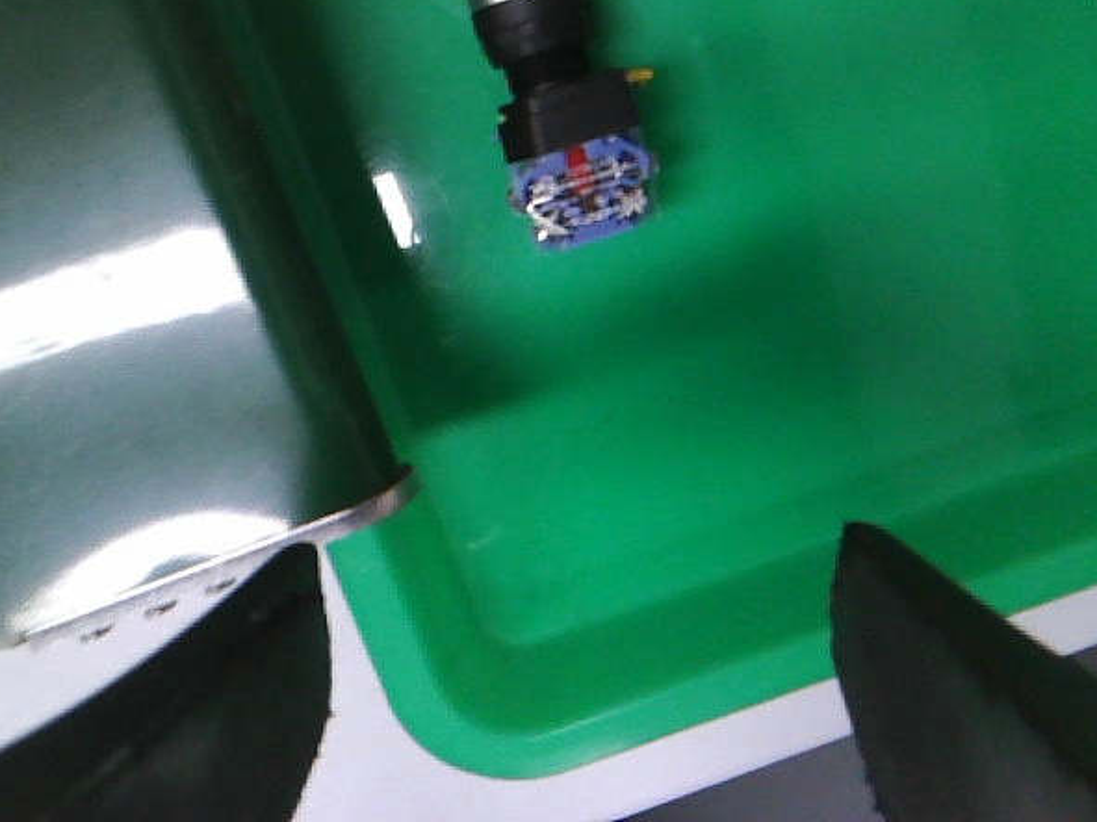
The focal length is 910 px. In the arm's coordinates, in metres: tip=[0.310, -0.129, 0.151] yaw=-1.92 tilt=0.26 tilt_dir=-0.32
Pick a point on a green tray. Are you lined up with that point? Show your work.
Green tray: pixel (886, 310)
Where the gripper would land: (588, 420)
Gap right in the picture ≈ 0.083 m
Gap up in the picture ≈ 0.028 m
Picture right, in the arm's axes = (cos(yaw), sin(yaw)) = (cos(-1.92), sin(-1.92)) = (-0.342, -0.940)
Picture up, in the arm's axes = (-sin(yaw), cos(yaw)) = (0.940, -0.342)
Move = gap right × picture right + gap up × picture up = 0.083 × (-0.342, -0.940) + 0.028 × (0.940, -0.342) = (-0.002, -0.088) m
Goal = tip + move = (0.310, -0.129) + (-0.002, -0.088) = (0.308, -0.217) m
Length of the move = √((-0.002)² + (-0.088)²) = 0.088 m
Lined up (within 0.02 m)? 0.088 ≥ 0.02, so no
